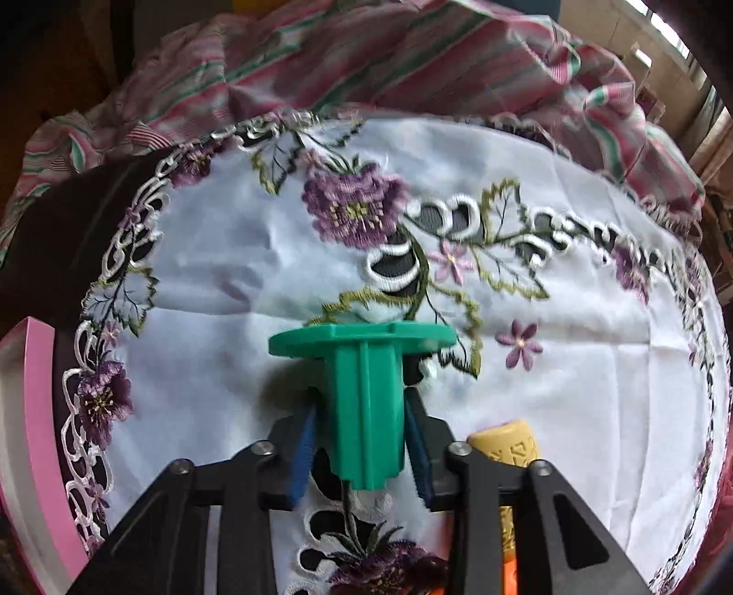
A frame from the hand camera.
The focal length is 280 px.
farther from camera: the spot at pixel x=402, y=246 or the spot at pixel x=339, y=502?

spot at pixel x=402, y=246

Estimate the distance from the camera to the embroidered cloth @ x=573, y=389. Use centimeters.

12.5

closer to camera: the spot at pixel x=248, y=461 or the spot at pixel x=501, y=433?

spot at pixel x=248, y=461

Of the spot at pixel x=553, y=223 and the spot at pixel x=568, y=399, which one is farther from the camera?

spot at pixel x=553, y=223

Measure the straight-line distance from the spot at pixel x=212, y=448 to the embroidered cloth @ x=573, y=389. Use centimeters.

19.6

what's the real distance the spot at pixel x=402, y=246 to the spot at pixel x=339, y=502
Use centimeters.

13.3

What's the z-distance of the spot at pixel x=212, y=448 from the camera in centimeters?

11.2

